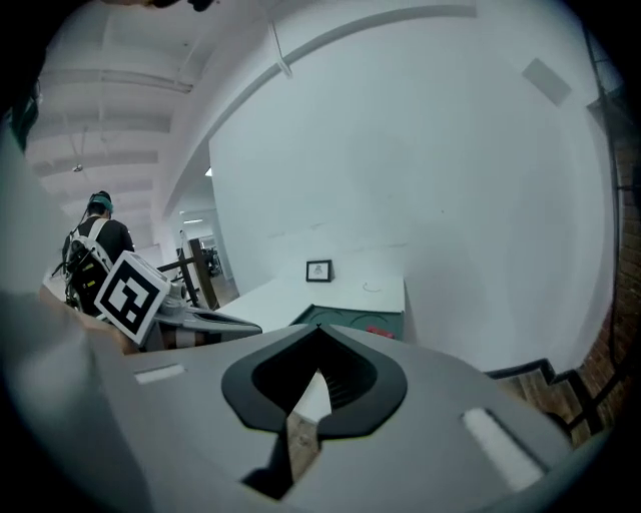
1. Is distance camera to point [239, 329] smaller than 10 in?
yes
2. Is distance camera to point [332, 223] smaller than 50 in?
yes
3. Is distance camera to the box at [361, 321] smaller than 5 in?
no
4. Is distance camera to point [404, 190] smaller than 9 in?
no
